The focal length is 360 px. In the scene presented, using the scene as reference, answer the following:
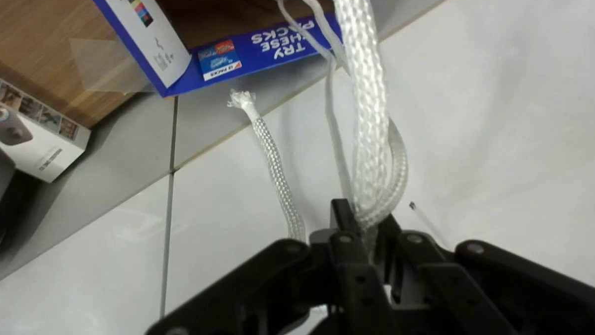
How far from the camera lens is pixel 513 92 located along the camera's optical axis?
11.30 inches

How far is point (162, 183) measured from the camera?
481 millimetres

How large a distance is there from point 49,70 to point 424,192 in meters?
0.614

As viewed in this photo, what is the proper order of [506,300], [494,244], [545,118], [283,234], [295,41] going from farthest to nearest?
1. [295,41]
2. [283,234]
3. [545,118]
4. [494,244]
5. [506,300]

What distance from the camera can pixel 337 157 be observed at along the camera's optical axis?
1.103ft

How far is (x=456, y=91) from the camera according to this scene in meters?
0.316

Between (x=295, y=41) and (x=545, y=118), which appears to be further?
(x=295, y=41)

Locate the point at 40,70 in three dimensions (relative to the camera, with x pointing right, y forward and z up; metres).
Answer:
(-0.415, 0.588, 0.156)

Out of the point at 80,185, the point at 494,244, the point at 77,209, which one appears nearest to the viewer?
the point at 494,244

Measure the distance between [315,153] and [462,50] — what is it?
0.542ft

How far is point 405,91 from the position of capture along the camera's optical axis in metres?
0.348

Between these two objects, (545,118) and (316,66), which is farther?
(316,66)

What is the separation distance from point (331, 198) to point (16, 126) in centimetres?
55.4

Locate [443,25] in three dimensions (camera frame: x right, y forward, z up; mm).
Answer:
(148, 373, 143)

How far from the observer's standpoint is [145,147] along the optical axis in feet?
1.855

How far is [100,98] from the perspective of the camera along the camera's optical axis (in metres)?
0.639

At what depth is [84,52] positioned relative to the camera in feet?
1.907

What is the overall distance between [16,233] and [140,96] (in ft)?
1.067

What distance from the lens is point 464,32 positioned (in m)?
0.353

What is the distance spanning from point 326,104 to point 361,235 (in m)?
0.262

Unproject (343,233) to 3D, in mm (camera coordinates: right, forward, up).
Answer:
(17, 131, -24)

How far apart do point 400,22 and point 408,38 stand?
3.3 centimetres

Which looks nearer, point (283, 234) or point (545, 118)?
point (545, 118)
